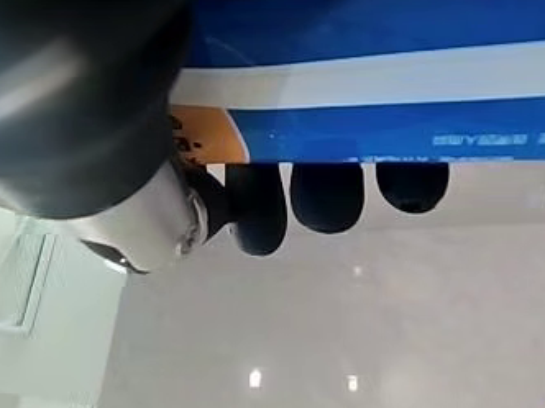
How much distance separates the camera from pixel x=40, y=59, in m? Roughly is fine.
0.06m

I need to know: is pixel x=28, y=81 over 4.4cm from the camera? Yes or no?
yes

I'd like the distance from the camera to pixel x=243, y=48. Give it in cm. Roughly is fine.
9cm

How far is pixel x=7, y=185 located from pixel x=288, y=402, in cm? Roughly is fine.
141cm

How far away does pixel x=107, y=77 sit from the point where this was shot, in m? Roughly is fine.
0.06m

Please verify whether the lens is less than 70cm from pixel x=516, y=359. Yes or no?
no

